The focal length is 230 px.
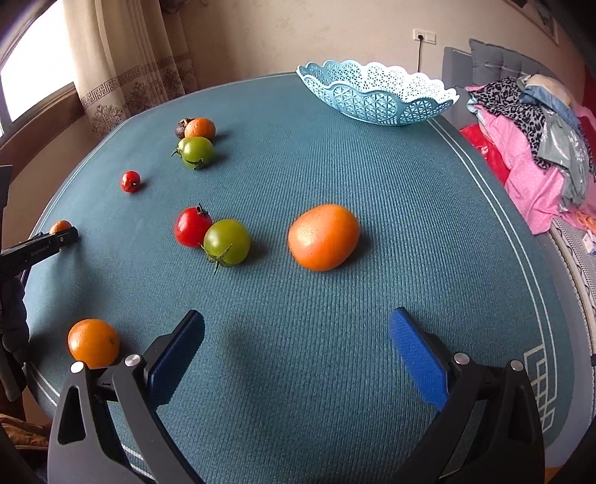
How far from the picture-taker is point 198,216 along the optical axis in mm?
147

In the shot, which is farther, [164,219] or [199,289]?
[164,219]

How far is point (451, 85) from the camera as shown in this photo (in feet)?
3.234

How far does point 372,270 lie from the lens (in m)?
0.131

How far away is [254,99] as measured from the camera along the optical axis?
350 mm

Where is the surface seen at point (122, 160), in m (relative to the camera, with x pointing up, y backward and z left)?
(0.145, -0.288, 0.295)

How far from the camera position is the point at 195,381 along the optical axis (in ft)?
0.335

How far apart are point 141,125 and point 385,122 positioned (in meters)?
0.515

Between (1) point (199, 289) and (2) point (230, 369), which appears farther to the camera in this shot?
(1) point (199, 289)

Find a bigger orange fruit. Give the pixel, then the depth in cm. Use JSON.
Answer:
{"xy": [323, 236], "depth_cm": 11.8}

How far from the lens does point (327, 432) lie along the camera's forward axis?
81 millimetres

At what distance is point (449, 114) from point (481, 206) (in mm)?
1575

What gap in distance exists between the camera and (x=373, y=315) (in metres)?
0.115

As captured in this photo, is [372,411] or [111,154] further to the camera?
[111,154]

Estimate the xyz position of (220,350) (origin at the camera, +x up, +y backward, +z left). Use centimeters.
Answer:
(-5.8, -11.4, 4.2)

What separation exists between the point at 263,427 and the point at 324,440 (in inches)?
1.19

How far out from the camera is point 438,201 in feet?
0.518

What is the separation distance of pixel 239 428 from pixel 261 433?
0.012 meters
